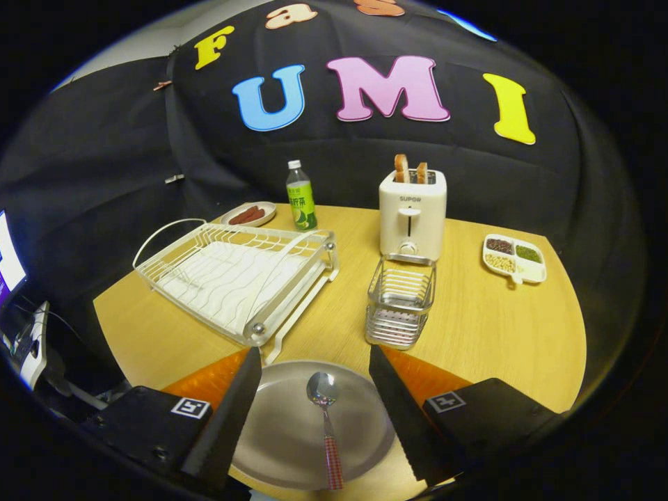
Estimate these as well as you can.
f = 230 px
What depth would a depth sensor at the camera report for the wooden table seen at (490, 334)? Report lengths in centimetres. Digits only.
Answer: 25
What depth would a depth sensor at the camera report for the green bottle seen at (301, 197)? Report lengths in centimetres. Digits only.
Answer: 52
Could you estimate how much farther the white toaster seen at (412, 216) is from the camera than the grey round plate seen at (288, 424)? Report lengths in centimetres. Digits only.
Answer: 19
Measured from the camera, is the spot at pixel (303, 287) farther than the spot at pixel (248, 245)? Write 1 for yes and 0 for no.
Answer: 0
Check whether the spot at pixel (306, 227) lies at a greater depth than the spoon seen at (326, 424). Write 1 for yes and 0 for no.
Answer: 1
i need the depth for the spot at pixel (332, 138)
Report lengths in centimetres. Digits only.
Answer: 65
